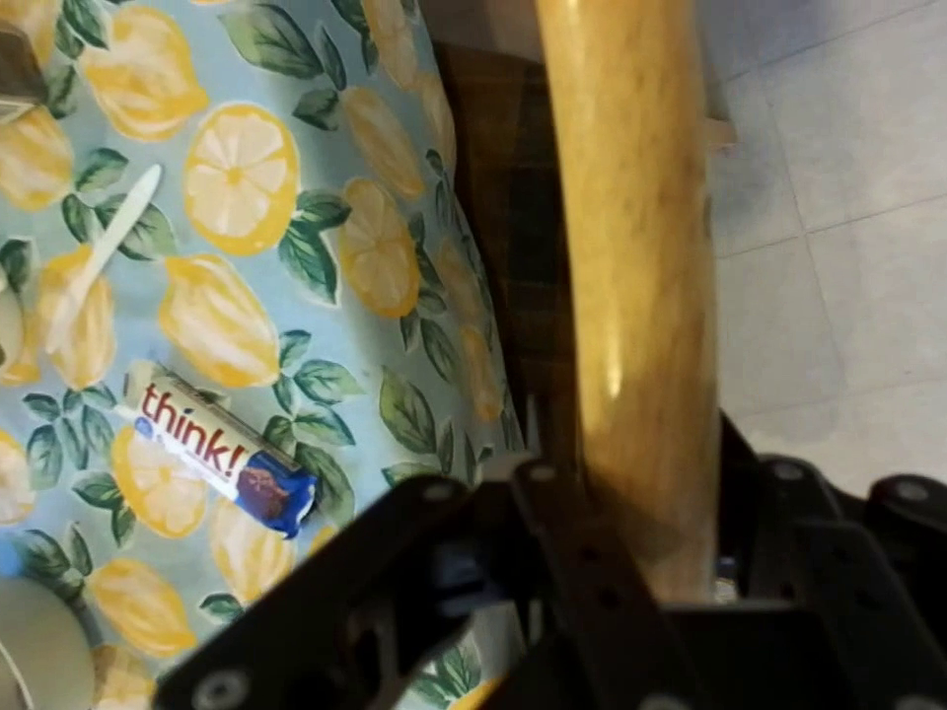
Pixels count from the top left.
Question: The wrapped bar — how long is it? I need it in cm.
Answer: 13.0

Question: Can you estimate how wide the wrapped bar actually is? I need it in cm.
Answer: 3.7

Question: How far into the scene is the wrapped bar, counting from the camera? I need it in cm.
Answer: 40.5

